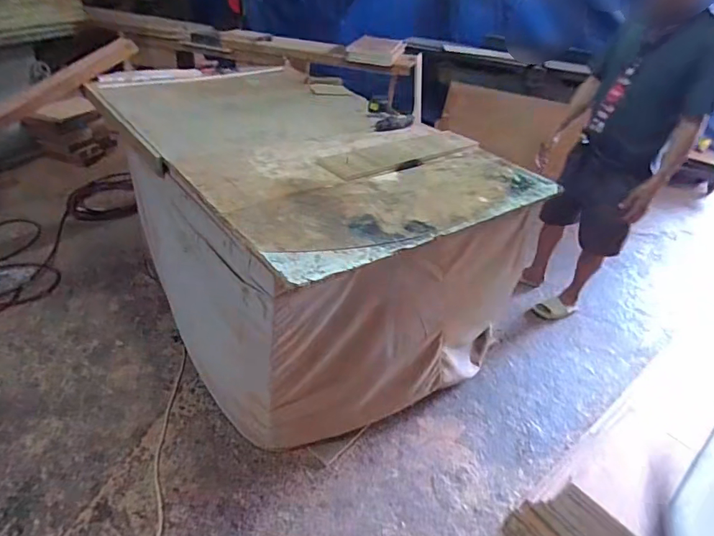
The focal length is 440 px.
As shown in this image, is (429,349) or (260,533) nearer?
(260,533)

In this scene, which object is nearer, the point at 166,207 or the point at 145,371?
the point at 166,207

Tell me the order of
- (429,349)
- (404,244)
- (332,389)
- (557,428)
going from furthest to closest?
(557,428), (429,349), (332,389), (404,244)

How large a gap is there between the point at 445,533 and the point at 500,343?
0.900 metres

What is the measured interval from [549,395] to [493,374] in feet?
0.750

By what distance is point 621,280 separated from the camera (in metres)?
2.525

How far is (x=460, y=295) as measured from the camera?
5.188 feet

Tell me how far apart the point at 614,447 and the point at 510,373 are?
0.571m

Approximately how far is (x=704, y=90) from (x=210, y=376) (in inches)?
80.48

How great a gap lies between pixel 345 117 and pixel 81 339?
1477mm

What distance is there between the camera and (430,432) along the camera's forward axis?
1.605 m

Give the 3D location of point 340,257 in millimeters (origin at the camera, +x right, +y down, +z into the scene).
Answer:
(-42, -26, 1094)

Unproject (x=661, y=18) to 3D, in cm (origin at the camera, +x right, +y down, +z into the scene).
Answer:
(105.6, -87.0, 160.4)

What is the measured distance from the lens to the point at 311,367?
4.303 feet

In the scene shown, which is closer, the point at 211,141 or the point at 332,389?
the point at 332,389

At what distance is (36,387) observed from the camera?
59.97 inches

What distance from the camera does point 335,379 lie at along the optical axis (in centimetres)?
138.0

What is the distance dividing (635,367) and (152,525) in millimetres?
2023

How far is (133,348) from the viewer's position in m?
1.711

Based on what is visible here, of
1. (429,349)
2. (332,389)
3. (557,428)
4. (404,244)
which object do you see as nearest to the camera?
(404,244)

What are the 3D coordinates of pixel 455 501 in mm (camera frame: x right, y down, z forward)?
(312, 743, 1420)

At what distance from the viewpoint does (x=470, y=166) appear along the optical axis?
1.669 m

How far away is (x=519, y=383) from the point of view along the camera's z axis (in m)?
1.868
